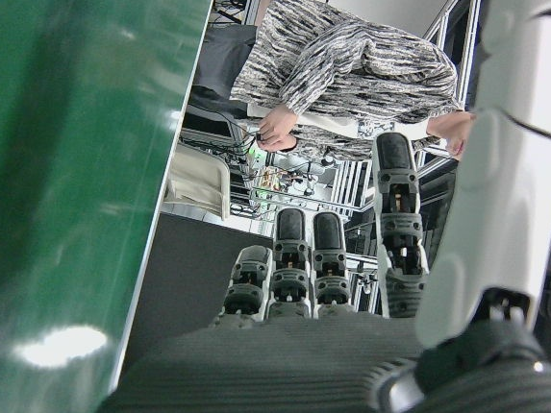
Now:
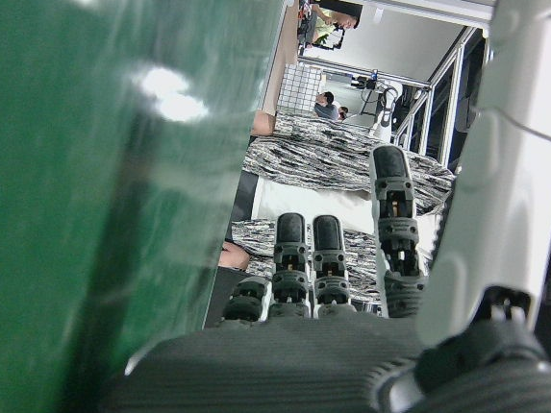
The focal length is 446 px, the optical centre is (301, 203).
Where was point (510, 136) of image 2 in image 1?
moved
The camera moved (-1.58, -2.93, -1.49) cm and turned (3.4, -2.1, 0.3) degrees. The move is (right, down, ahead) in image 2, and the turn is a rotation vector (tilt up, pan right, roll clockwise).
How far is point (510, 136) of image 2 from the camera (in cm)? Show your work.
Same point in image 1: it moved, so can't triangulate
Depth by eye ≈ 9.2 cm
